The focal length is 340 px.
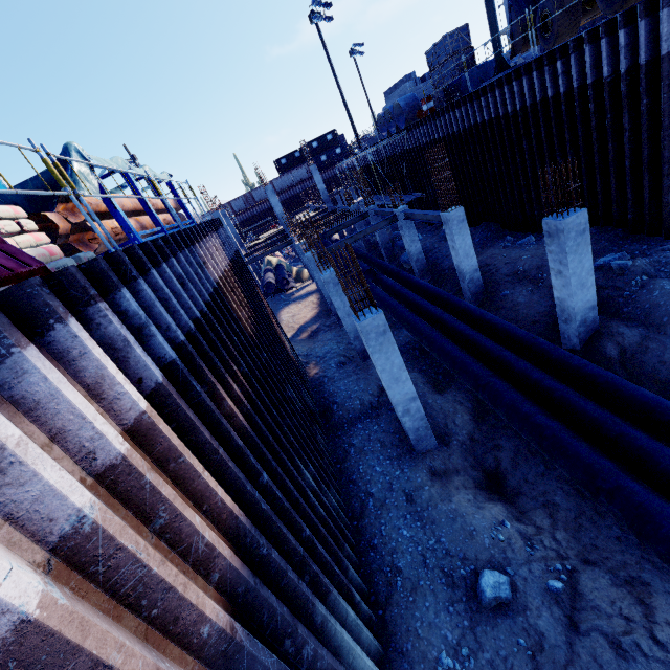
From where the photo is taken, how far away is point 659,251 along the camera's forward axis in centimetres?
955

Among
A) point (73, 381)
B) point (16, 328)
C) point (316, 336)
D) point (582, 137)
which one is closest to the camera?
point (16, 328)

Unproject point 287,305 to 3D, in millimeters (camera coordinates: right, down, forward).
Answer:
(-3501, -2193, 24625)

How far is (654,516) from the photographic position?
4.67m

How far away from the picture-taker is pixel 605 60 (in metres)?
9.14

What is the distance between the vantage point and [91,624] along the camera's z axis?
161 cm

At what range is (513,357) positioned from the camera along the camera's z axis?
335 inches

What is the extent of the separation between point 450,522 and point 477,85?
1906 centimetres

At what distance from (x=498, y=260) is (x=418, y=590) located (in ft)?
41.5

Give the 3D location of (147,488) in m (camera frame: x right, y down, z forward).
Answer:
(-1.36, 1.11, 2.42)

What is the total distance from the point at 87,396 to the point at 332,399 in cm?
1004

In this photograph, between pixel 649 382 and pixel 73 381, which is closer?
pixel 73 381

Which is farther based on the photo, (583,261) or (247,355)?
(583,261)

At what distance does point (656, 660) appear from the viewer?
4414mm

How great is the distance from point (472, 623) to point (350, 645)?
2494 millimetres

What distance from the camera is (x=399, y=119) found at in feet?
75.4

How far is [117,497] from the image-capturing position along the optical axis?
7.46ft

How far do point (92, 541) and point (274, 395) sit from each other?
5555 mm

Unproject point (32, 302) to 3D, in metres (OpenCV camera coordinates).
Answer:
(-2.05, -0.22, 2.28)

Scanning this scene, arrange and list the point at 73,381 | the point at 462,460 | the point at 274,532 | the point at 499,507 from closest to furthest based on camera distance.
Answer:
the point at 73,381 → the point at 274,532 → the point at 499,507 → the point at 462,460

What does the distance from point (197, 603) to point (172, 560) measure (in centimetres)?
36

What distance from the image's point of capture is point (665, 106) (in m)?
8.41

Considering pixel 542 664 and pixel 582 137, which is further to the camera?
pixel 582 137
